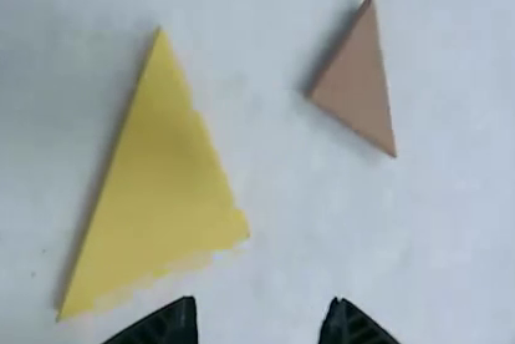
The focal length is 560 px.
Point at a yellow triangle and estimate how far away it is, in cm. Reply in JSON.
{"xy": [157, 185], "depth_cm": 16.5}
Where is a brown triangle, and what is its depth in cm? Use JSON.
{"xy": [361, 76], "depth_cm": 16.0}
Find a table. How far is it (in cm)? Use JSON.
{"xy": [511, 241], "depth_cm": 18.1}
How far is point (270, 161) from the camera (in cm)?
17.1
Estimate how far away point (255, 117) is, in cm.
16.8
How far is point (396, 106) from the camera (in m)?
0.169
